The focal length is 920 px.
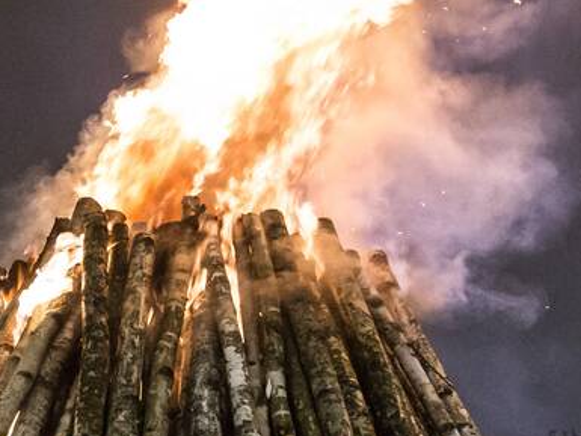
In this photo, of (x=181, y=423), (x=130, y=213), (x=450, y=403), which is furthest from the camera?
(x=130, y=213)

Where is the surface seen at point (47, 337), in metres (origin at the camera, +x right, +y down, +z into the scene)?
(-1.67, 0.82, 6.16)

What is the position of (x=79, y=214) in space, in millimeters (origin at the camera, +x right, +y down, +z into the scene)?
(-1739, -22, 7380)

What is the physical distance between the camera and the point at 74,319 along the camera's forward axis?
6475 mm

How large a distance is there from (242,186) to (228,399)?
11.5 ft

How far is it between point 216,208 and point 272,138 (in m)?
1.17

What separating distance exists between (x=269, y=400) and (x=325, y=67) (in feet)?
15.6

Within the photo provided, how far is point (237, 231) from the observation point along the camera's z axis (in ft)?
25.7

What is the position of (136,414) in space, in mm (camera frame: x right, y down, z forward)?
(-950, 1205, 5576)

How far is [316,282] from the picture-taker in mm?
7334

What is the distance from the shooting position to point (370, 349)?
6689 mm

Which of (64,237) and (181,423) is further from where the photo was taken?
(64,237)

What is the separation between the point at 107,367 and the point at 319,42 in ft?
16.5

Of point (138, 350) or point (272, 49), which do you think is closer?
point (138, 350)

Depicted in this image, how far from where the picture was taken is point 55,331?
627 cm

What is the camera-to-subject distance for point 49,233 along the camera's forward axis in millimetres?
7754

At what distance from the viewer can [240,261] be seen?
7.56m

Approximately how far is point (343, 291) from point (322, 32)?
363cm

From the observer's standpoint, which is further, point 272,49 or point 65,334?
point 272,49

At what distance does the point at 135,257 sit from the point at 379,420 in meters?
2.18

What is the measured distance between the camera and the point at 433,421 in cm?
678

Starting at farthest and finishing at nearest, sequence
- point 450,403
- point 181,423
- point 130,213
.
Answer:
point 130,213
point 450,403
point 181,423

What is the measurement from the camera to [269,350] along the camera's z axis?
6.40 metres
